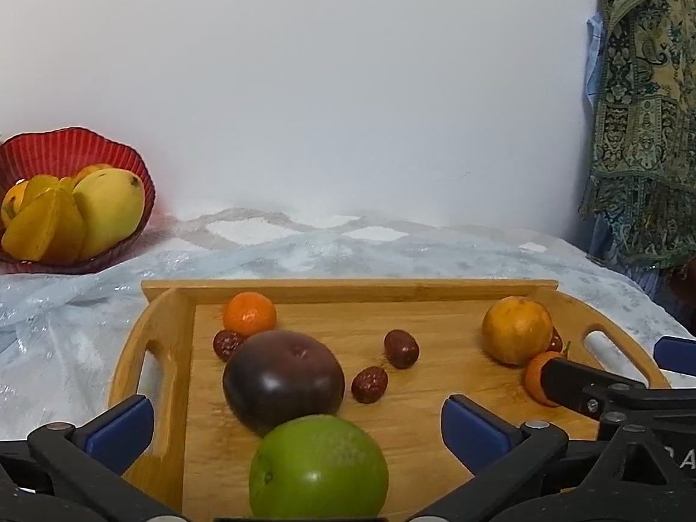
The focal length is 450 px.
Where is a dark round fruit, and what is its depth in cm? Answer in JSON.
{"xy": [400, 348], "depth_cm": 29.2}
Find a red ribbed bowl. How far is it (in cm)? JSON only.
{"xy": [60, 152], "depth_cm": 47.6}
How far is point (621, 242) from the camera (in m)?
0.55
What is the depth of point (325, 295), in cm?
35.9
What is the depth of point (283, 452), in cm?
16.8
